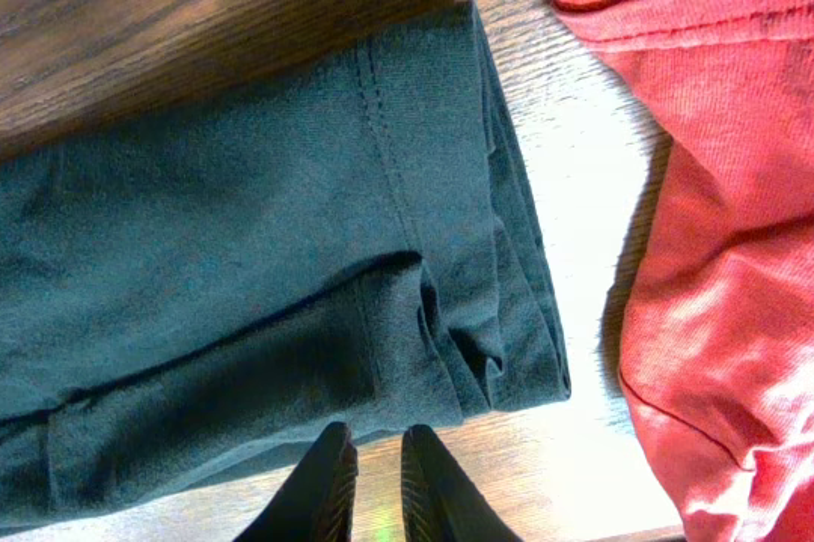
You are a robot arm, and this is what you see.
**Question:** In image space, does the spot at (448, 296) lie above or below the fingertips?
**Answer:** above

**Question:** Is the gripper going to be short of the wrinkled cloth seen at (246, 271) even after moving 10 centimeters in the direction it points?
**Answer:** nope

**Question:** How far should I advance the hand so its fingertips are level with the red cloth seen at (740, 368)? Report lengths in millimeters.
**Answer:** 48

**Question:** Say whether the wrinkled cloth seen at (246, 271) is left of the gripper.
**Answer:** yep

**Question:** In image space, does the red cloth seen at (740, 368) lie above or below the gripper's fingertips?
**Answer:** above

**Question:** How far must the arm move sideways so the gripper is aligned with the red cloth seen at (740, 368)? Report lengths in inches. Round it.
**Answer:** right 4

